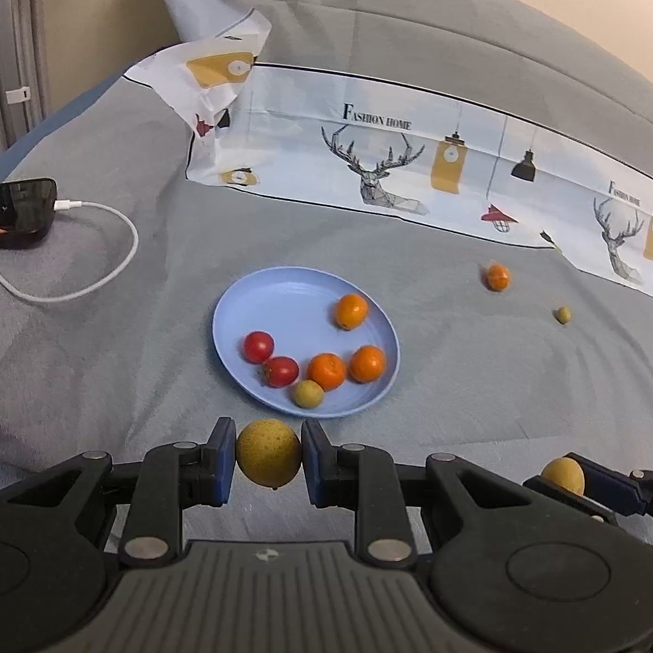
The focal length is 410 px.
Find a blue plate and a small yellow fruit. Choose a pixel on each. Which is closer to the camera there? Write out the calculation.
Blue plate: pixel (290, 303), depth ≈ 46.7 cm
Small yellow fruit: pixel (562, 471), depth ≈ 15.3 cm
Depths: 15.3 < 46.7
Closer: small yellow fruit
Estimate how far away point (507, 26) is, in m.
0.51
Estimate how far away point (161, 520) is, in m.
0.07
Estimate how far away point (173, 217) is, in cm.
50.6
